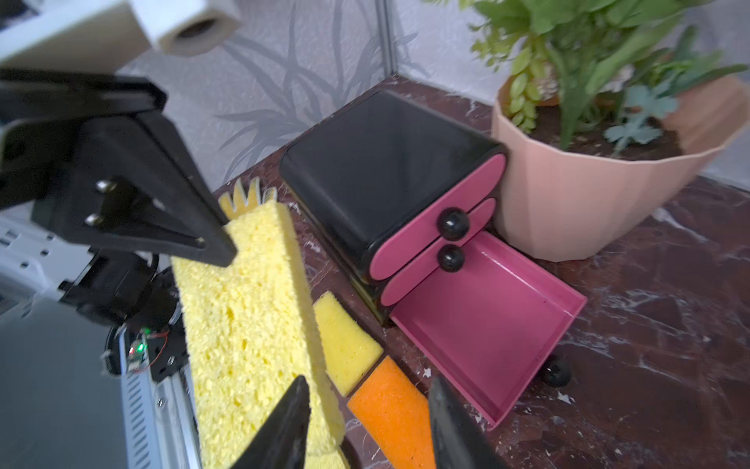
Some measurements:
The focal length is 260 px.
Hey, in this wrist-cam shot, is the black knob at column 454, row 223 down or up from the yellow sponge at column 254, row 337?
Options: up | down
up
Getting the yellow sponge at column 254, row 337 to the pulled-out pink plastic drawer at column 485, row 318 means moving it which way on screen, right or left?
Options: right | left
right
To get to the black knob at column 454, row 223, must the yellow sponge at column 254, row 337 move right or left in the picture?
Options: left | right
right
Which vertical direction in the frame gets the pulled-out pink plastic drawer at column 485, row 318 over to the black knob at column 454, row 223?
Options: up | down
up
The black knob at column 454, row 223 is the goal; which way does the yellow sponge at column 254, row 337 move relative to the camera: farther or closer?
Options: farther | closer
farther
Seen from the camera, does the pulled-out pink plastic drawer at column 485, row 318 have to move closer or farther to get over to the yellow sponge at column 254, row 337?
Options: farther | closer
closer
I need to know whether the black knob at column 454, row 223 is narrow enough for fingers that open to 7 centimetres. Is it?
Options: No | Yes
Yes
